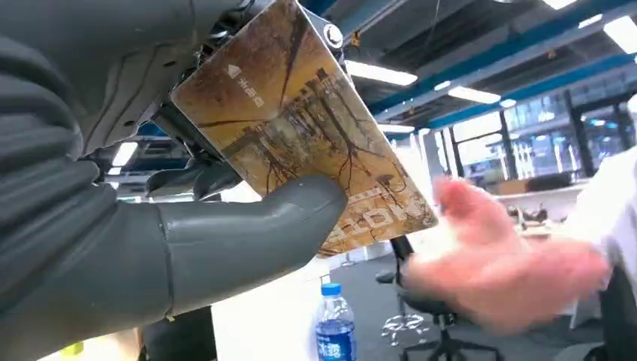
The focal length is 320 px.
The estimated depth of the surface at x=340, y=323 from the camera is 54 cm.
